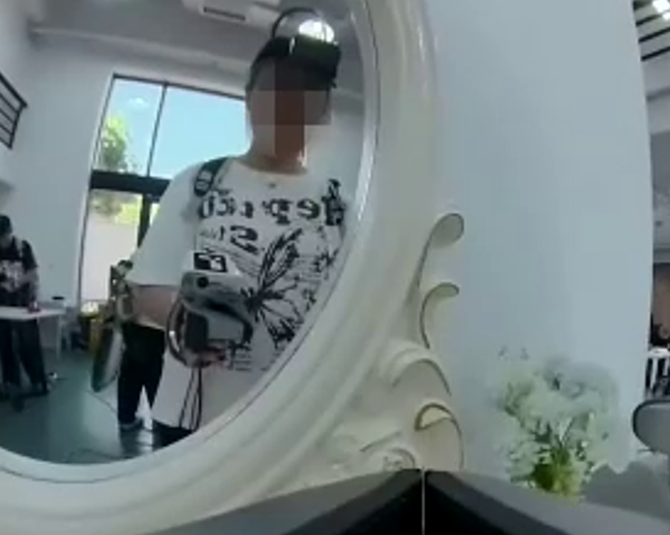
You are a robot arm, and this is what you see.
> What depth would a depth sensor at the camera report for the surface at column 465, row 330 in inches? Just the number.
13.9
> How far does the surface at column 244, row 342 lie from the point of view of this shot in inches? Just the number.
11.0
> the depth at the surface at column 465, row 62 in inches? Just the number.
14.4
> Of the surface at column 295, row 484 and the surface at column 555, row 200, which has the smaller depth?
surface at column 295, row 484
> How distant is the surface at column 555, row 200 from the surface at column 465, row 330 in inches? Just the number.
9.2
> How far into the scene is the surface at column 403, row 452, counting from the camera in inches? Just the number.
11.4
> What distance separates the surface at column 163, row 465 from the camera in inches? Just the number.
9.6
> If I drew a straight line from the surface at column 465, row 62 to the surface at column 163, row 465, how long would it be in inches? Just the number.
18.3
